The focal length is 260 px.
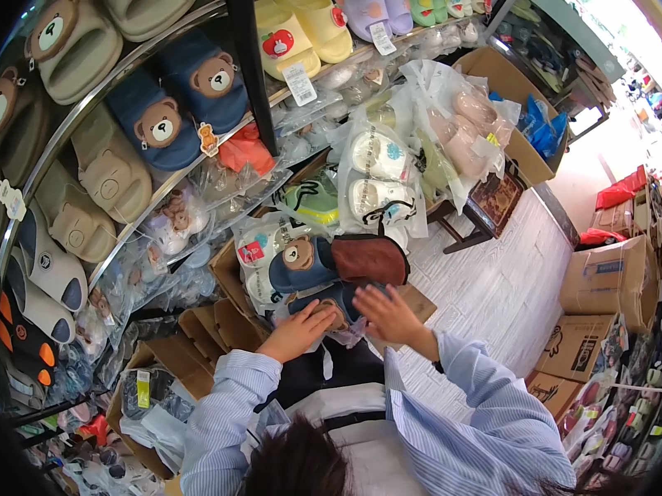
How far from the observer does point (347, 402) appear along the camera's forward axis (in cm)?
37.8

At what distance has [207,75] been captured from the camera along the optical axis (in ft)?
0.969

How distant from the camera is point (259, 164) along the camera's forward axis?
1.752 feet

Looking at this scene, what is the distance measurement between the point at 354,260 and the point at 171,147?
0.415 metres

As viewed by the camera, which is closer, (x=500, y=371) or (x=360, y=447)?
(x=360, y=447)

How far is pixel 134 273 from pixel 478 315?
1720 mm

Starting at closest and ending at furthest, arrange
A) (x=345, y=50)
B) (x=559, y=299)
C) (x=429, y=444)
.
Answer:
1. (x=429, y=444)
2. (x=345, y=50)
3. (x=559, y=299)

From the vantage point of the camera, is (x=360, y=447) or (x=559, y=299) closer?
(x=360, y=447)

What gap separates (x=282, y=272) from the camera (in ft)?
1.842

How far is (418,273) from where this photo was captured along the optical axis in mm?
1365

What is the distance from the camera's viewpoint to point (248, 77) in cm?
31.6

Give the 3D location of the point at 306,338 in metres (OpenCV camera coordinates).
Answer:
(-0.048, 0.175, 0.471)

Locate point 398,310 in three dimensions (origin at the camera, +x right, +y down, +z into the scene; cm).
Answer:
(13.2, 12.5, 48.5)

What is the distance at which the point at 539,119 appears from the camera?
99.5 centimetres

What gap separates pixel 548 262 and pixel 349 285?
1.909 metres

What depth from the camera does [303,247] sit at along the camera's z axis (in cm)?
53.0

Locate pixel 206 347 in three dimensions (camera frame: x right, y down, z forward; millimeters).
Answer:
(-505, 407, 890)

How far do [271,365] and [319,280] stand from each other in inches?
8.27

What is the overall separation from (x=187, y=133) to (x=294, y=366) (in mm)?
714

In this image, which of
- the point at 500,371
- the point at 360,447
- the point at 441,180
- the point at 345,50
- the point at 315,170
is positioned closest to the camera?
the point at 360,447

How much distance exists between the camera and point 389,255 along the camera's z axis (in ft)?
1.771

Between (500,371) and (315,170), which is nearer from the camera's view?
(500,371)

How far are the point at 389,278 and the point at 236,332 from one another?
772mm
